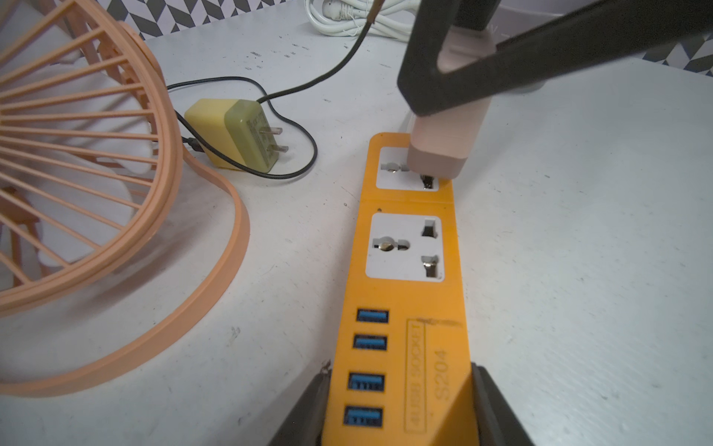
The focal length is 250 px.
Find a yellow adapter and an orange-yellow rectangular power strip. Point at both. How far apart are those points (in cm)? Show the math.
Yellow adapter: at (231, 124), depth: about 17.4 cm
Orange-yellow rectangular power strip: at (402, 380), depth: about 9.0 cm
Difference across the image: about 15.9 cm
Depth difference = 17.4 - 9.0 = 8.4 cm
Total distance = sqrt(difference across the image^2 + depth difference^2) = sqrt(15.9^2 + 8.4^2) = 18.0 cm
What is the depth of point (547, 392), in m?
0.11
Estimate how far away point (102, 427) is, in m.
0.11
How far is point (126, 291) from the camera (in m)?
0.15
